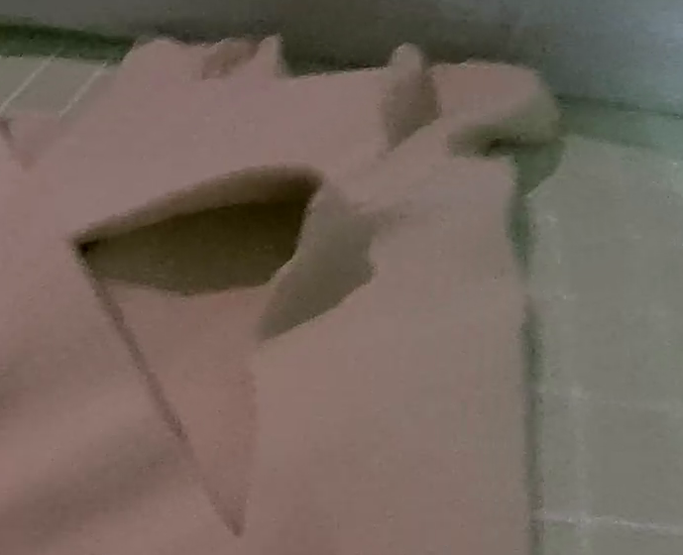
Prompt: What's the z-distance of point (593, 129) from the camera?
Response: approximately 35.4 cm

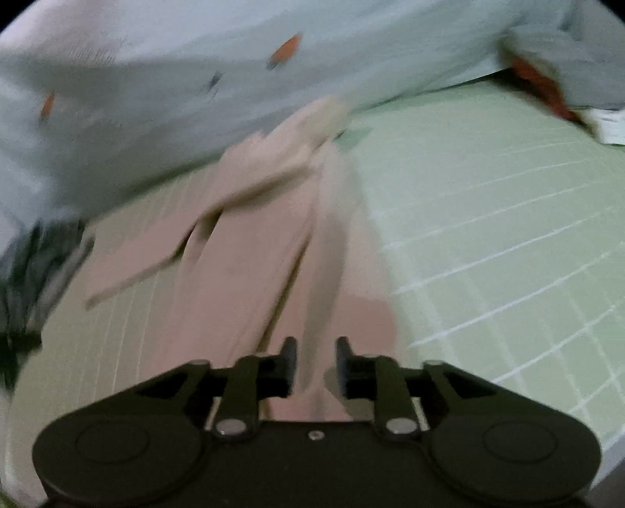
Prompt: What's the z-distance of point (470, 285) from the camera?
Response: approximately 19.4 cm

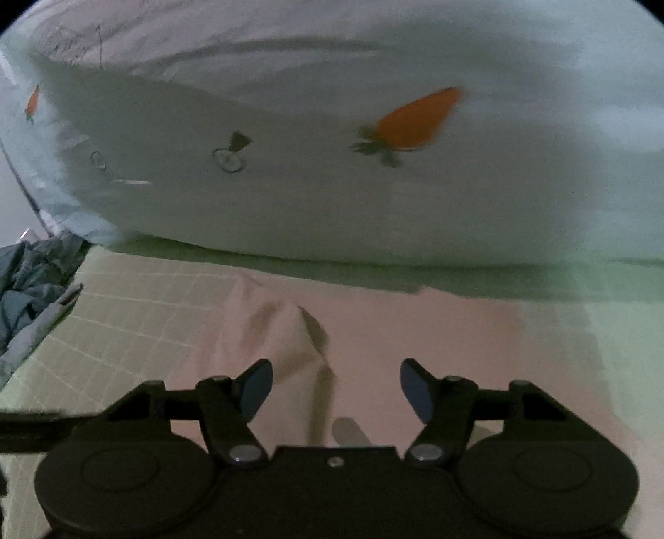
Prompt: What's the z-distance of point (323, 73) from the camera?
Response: approximately 13.3 cm

